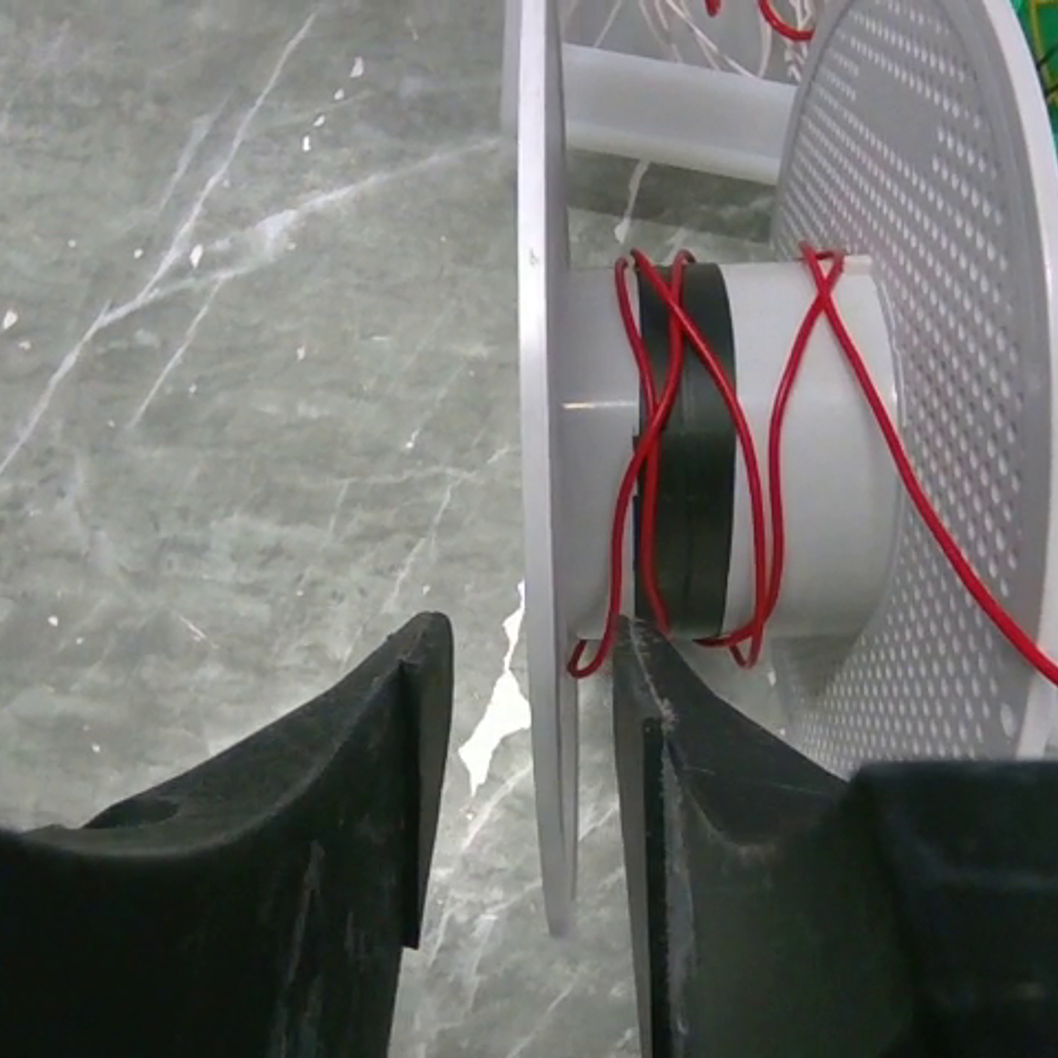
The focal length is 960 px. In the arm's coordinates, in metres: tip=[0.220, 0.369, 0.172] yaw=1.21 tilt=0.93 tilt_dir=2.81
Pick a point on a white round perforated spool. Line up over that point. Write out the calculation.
White round perforated spool: pixel (918, 186)
Spot straight below the gripper: (576, 611)
Error right in the image ≈ 0.061 m
Error up in the image ≈ 0.073 m
Image right, in the arm's axes = (cos(yaw), sin(yaw)) = (cos(1.21), sin(1.21)) = (0.353, 0.936)
Image up, in the arm's axes = (-sin(yaw), cos(yaw)) = (-0.936, 0.353)
Move = error right × image right + error up × image up = 0.061 × (0.353, 0.936) + 0.073 × (-0.936, 0.353) = (-0.047, 0.083) m
Goal = tip + move = (0.220, 0.369) + (-0.047, 0.083) = (0.173, 0.452) m
Length of the move = √((-0.047)² + 0.083²) = 0.095 m
Lined up to begin with (within 0.02 m)? 0.095 ≥ 0.02, so no
